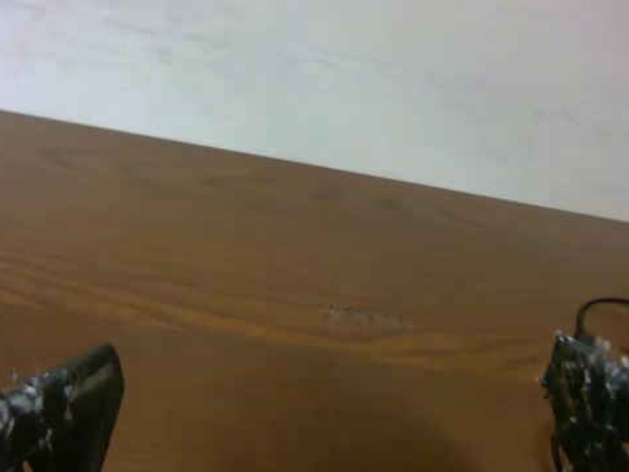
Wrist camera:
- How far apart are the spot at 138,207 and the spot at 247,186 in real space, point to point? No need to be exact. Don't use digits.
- Thirteen centimetres.
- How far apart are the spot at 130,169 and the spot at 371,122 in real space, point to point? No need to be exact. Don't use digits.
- Thirty-one centimetres.
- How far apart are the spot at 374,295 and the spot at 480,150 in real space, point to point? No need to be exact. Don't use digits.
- Thirty-two centimetres.
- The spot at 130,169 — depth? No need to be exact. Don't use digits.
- Fifty-one centimetres.
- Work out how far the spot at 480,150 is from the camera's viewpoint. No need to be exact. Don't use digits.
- Fifty-nine centimetres.
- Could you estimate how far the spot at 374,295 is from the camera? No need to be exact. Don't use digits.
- Thirty-nine centimetres.
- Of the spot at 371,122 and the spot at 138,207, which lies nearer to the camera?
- The spot at 138,207.
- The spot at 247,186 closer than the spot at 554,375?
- No.
